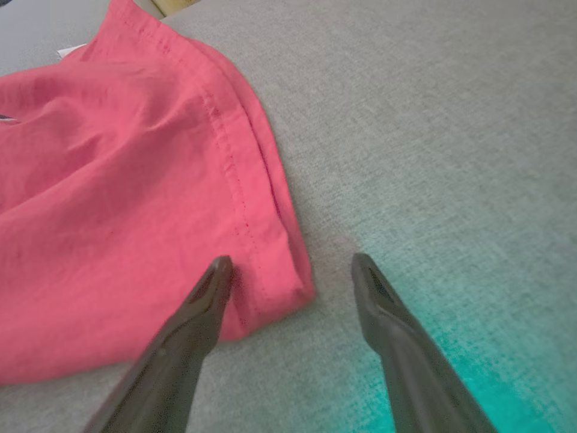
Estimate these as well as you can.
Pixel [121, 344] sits 4 in from the camera.
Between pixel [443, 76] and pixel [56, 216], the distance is 7 in.
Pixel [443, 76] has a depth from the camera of 6 in.
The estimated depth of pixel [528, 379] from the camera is 3 in.
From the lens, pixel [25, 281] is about 5 in away.
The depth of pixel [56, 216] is 5 in.
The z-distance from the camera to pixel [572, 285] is 3 in.
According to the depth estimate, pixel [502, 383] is 3 in from the camera.
